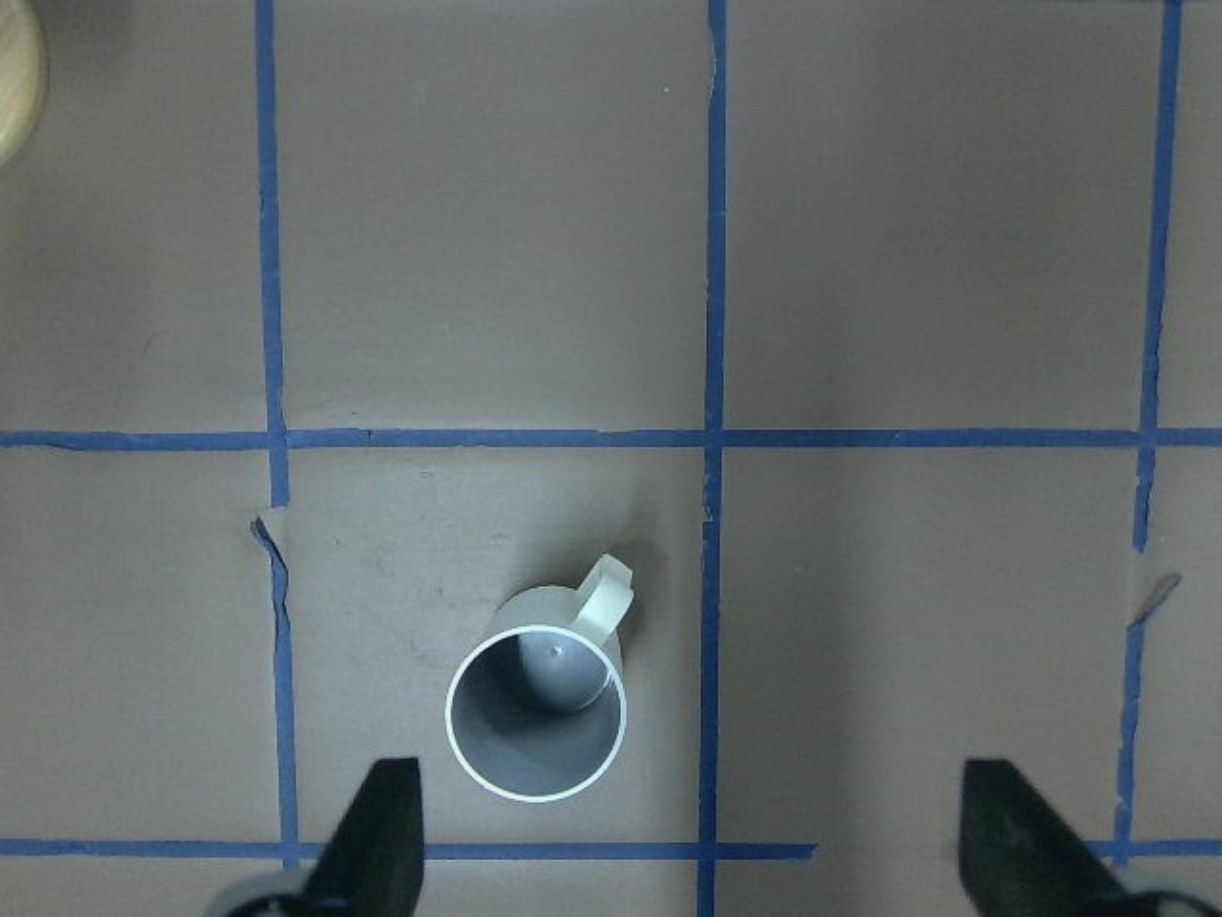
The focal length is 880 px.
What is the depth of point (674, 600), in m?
0.497
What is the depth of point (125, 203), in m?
0.475
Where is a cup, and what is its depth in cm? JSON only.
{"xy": [537, 702], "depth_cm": 49.9}
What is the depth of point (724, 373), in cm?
48.4
